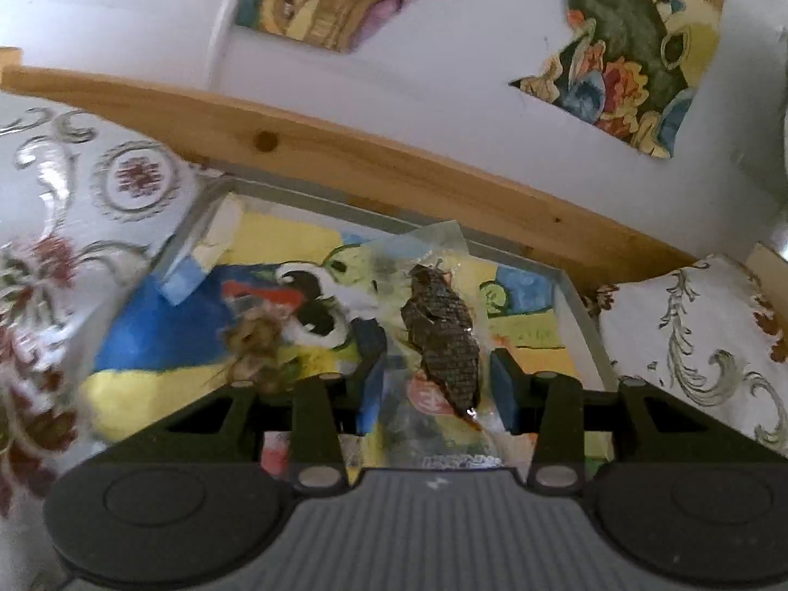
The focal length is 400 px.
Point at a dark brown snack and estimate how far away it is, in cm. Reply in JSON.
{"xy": [436, 317], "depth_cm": 16.3}
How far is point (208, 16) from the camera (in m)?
0.297
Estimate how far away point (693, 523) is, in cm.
4.1
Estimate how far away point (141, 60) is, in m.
0.298
